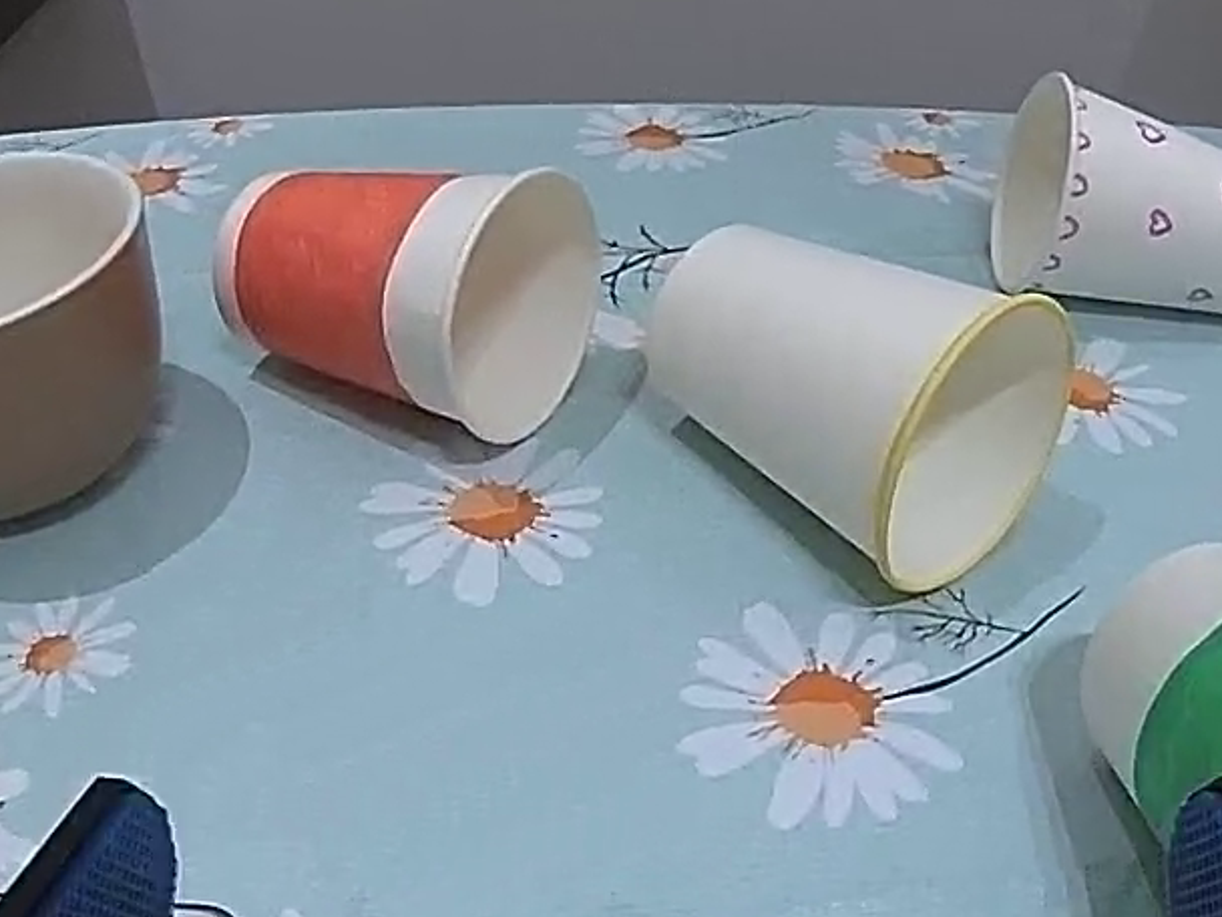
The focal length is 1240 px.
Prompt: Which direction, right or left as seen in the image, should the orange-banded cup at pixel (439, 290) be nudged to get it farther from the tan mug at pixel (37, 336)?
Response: right

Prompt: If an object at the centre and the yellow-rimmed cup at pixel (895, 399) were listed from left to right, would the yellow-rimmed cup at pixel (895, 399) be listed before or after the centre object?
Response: after

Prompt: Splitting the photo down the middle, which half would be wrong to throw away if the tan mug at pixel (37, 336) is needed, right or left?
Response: left

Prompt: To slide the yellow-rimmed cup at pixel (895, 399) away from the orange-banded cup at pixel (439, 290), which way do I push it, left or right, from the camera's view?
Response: right

